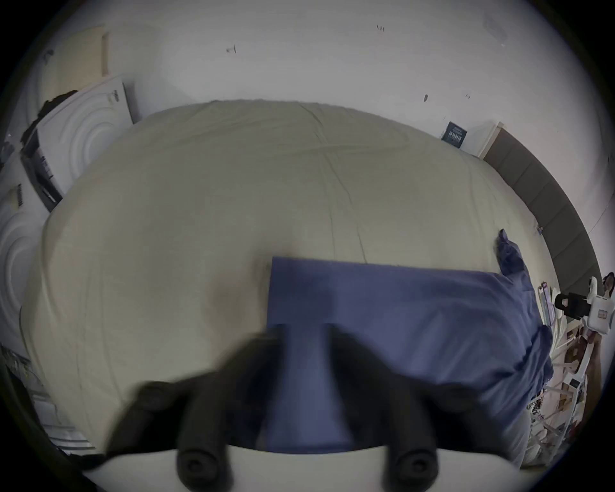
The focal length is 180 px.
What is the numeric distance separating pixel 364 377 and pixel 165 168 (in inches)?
13.60

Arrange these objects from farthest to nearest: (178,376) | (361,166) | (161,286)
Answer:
(361,166) > (161,286) > (178,376)

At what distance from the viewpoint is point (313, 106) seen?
14.48 inches

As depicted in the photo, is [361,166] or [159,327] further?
[361,166]

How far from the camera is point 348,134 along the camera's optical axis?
30.2 cm

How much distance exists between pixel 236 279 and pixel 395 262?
0.527 ft

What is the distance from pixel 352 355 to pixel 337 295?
0.083m

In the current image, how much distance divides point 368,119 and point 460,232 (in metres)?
0.338

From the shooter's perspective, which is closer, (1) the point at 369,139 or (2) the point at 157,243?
(2) the point at 157,243

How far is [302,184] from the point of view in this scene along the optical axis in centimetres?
21.8

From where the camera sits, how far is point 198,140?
25.7 centimetres

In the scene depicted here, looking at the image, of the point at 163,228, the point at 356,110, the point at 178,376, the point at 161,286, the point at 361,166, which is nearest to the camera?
the point at 178,376

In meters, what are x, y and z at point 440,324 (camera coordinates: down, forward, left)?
(0.083, 0.149, -0.141)

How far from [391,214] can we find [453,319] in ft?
0.489

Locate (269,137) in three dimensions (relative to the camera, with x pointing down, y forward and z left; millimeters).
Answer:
(-185, 268, 64)

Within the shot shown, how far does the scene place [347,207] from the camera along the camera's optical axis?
209 mm

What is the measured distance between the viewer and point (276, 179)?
8.57 inches

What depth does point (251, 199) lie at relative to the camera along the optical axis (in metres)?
0.199

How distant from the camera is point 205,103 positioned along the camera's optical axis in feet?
1.209

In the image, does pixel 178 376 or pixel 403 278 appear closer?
pixel 178 376

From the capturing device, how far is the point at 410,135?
356 mm

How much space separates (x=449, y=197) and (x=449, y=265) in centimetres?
14.9

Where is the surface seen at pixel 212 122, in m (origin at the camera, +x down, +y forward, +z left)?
(-0.266, 0.296, 0.203)
